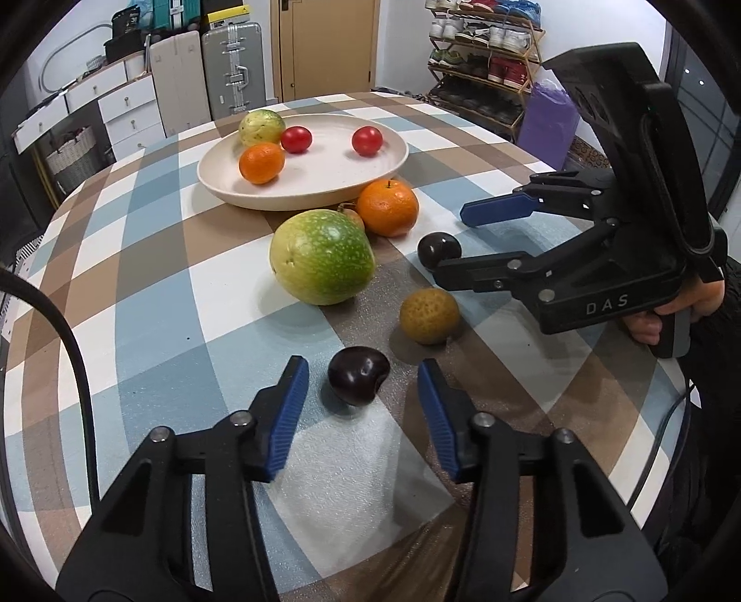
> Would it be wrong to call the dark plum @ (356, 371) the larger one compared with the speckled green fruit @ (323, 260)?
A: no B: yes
B: yes
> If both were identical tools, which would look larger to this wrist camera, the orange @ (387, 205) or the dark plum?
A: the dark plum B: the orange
A: the dark plum
